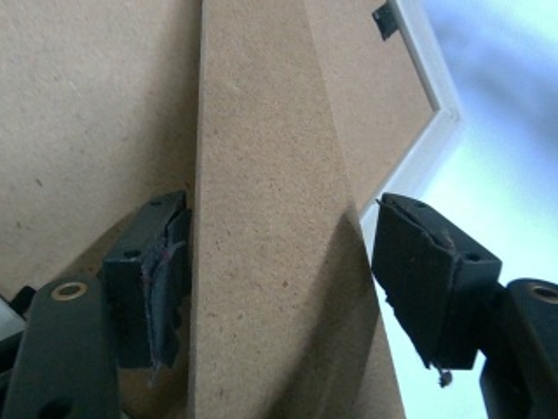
Q: the depth at the spot at (293, 238)? Tell me briefly.
A: Roughly 0.088 metres from the viewpoint.
Q: the depth at the spot at (251, 297)? Tell me briefly.
A: Roughly 0.079 metres from the viewpoint.
Q: the depth at the spot at (241, 54)? Tell me briefly.
A: Roughly 0.119 metres from the viewpoint.
Q: the depth at the spot at (515, 266)? Tell me briefly.
A: Roughly 0.222 metres from the viewpoint.
Q: the depth at the spot at (224, 369)? Tell me briefly.
A: Roughly 0.071 metres from the viewpoint.
Q: the depth at the spot at (335, 210)? Tell me briefly.
A: Roughly 0.097 metres from the viewpoint.
Q: I need to know: is the spot at (86, 330) over 0.03 metres from the camera?
A: yes
